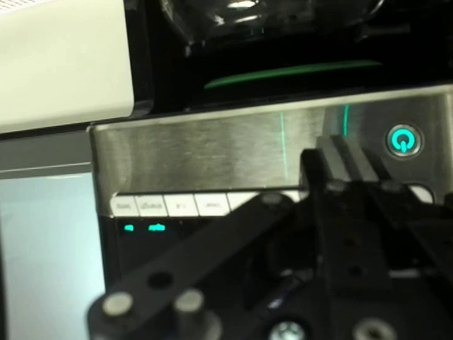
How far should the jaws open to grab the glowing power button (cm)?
Approximately 1.2 cm.
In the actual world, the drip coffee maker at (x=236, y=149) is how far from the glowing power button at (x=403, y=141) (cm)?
Roughly 6.8 cm.
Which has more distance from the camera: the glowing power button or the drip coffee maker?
That would be the drip coffee maker.
